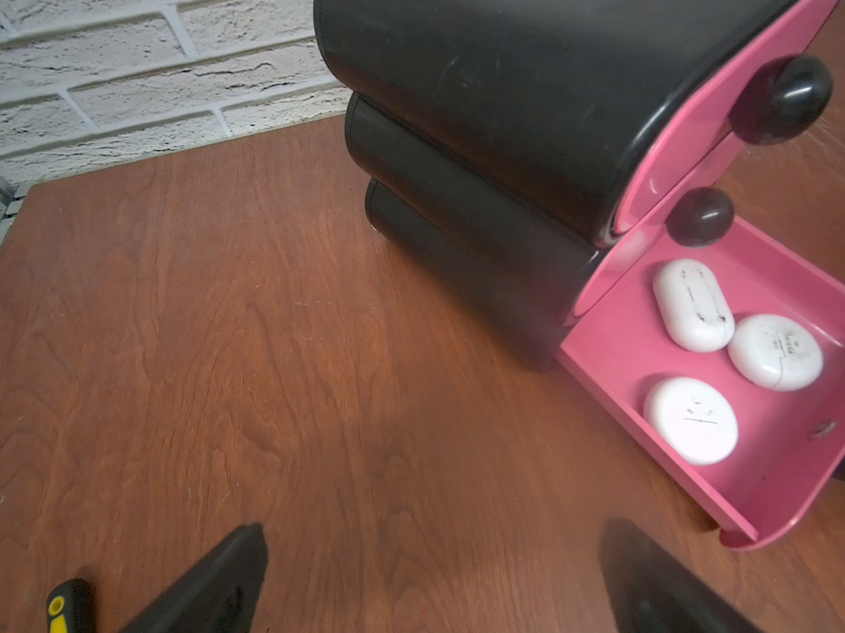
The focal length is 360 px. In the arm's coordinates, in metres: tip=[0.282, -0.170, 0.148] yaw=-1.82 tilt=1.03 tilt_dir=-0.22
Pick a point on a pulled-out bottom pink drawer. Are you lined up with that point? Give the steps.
Pulled-out bottom pink drawer: pixel (620, 352)
Spot straight below the gripper: (451, 552)
Gap right in the image: about 0.125 m
Gap up in the image: about 0.115 m
Image right, in the arm's axes = (cos(yaw), sin(yaw)) = (cos(-1.82), sin(-1.82)) = (-0.247, -0.969)
Image up, in the arm's axes = (-sin(yaw), cos(yaw)) = (0.969, -0.247)
Move = gap right * image right + gap up * image up = 0.125 * (-0.247, -0.969) + 0.115 * (0.969, -0.247) = (0.081, -0.150) m
Goal = tip + move = (0.282, -0.170) + (0.081, -0.150) = (0.363, -0.320) m
Distance to move = sqrt(0.081^2 + (-0.150)^2) = 0.170 m
Lined up (within 0.02 m)? 0.170 >= 0.02, so no
